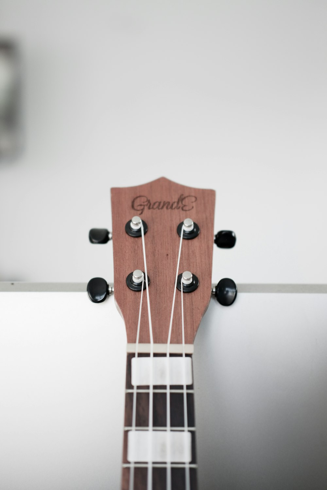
Tell me if the guitar headstock at [163, 256] is wider than 1 inch.
=> Yes
Compute the norm of the vector from the fret wire at [159, 465] to the engraved logo at [163, 204]. Round it.
=> Just about 6 inches.
